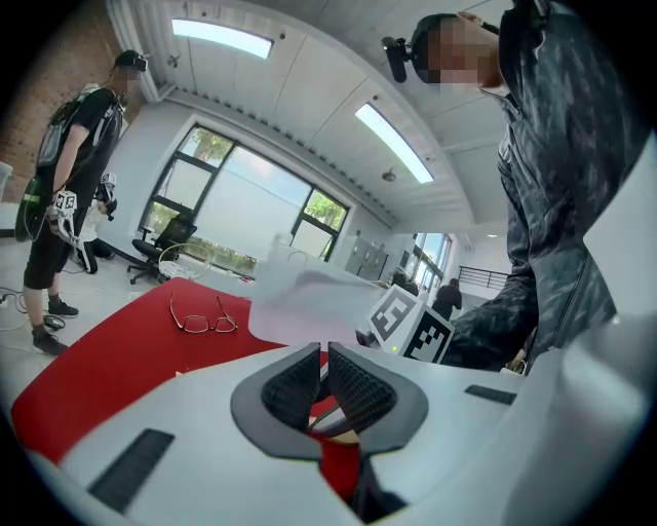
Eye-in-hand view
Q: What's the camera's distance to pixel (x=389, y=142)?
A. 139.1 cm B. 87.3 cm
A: A
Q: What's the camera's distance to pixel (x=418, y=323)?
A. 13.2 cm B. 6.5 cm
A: A
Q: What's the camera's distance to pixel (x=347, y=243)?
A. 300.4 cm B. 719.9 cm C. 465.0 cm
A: A
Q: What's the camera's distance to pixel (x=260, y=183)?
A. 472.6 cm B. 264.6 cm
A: B
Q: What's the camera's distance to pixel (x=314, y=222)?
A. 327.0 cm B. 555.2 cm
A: A
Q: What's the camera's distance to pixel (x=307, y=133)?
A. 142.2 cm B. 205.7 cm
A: B
